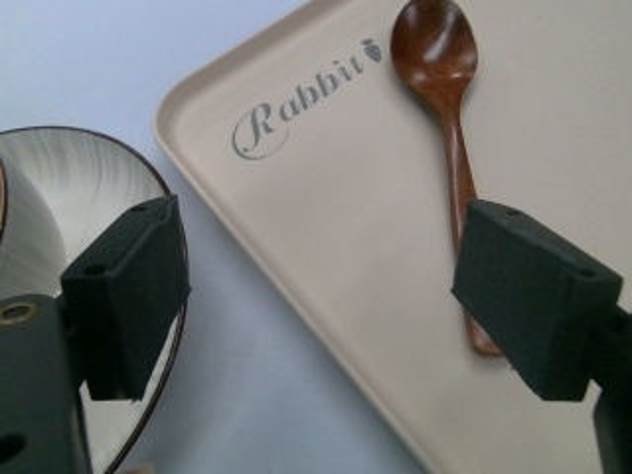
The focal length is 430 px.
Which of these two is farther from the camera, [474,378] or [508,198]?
[508,198]

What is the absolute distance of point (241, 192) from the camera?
0.656 ft

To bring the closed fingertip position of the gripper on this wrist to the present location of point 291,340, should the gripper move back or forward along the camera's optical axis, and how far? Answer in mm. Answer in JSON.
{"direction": "forward", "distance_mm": 58}

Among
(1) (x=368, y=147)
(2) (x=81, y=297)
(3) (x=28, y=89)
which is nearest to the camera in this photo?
(2) (x=81, y=297)

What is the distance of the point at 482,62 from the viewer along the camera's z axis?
224 mm

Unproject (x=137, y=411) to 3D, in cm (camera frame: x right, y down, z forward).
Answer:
(-5.8, 5.7, 13.5)

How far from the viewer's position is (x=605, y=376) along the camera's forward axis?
0.242 ft

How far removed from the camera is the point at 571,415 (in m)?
0.144

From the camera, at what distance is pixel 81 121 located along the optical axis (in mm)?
240

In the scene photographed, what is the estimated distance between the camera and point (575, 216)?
0.178 m

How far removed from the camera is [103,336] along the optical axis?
73 mm

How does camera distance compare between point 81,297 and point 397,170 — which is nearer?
point 81,297

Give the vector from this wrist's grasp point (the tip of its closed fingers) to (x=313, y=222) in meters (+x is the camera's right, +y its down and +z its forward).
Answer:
(0.000, -0.002, 0.081)

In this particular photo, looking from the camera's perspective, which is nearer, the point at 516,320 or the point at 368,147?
the point at 516,320

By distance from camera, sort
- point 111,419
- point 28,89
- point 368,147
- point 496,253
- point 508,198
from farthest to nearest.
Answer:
point 28,89 > point 368,147 > point 508,198 > point 111,419 > point 496,253

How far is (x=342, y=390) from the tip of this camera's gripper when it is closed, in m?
0.077

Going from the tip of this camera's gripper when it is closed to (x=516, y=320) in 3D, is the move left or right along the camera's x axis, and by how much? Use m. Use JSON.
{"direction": "right", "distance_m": 0.041}

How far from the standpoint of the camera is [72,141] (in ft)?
0.633

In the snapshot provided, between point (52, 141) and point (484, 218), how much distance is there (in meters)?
0.194

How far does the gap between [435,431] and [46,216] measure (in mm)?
150

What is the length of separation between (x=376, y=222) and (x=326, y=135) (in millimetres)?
55

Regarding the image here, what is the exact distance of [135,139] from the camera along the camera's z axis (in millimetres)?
228

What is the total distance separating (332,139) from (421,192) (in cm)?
5.1

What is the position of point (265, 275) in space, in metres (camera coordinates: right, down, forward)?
(-0.020, 0.015, 0.169)

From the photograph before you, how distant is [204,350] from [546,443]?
0.402ft

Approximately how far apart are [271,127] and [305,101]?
0.076 ft

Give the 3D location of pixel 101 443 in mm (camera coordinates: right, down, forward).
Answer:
(-72, 70, 140)
